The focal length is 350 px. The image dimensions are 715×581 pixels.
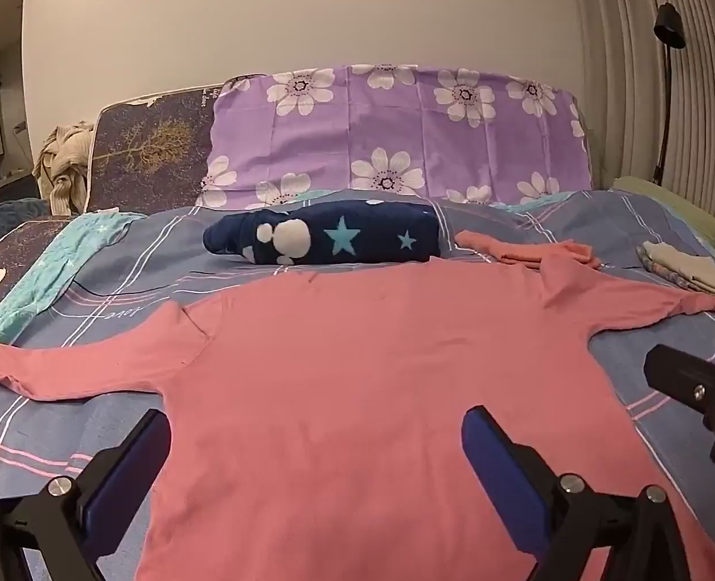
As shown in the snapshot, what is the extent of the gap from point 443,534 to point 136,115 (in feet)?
4.733

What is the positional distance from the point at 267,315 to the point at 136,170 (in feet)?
3.371

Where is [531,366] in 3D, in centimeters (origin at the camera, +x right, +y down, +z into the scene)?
(15.9, 6.5, 28.5)

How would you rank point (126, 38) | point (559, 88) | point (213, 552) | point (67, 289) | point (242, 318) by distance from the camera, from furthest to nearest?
1. point (559, 88)
2. point (126, 38)
3. point (67, 289)
4. point (242, 318)
5. point (213, 552)

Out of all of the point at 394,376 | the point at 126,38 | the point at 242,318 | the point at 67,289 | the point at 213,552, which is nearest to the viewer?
the point at 213,552

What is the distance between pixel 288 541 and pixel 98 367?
29.1 centimetres

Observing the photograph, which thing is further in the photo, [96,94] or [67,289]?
[96,94]

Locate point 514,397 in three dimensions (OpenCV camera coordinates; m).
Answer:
(0.129, 0.083, 0.254)

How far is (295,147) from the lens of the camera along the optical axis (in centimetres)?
105.7

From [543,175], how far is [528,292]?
3.201 ft

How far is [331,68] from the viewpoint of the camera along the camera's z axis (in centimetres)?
107.5

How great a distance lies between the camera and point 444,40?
1116 millimetres

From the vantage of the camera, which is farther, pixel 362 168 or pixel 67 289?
pixel 362 168

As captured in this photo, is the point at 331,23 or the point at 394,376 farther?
the point at 331,23

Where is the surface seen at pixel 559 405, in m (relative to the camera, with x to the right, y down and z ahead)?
(0.169, 0.089, 0.243)

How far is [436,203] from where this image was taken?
81.0 centimetres

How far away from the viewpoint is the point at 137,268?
555 mm

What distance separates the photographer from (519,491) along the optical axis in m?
0.072

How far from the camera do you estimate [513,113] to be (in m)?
1.114

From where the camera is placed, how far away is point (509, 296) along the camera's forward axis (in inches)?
15.39

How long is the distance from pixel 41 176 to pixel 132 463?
1546 millimetres

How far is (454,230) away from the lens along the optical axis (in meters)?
0.733

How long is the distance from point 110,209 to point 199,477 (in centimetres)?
113.3
